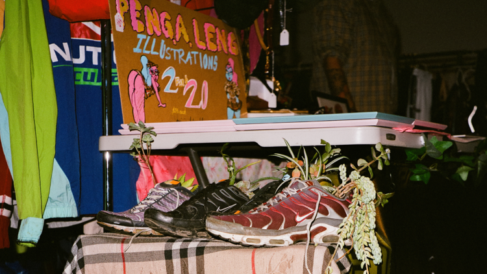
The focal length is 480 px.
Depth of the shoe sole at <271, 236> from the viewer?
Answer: Around 92 centimetres.
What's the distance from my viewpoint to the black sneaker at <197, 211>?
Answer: Looks like 104 centimetres.
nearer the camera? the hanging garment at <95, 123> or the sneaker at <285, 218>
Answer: The sneaker, it seems.
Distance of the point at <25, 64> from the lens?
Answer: 125 centimetres.
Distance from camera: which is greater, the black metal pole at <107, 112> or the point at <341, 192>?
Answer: The black metal pole at <107, 112> is deeper.
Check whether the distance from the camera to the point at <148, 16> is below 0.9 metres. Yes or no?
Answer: No
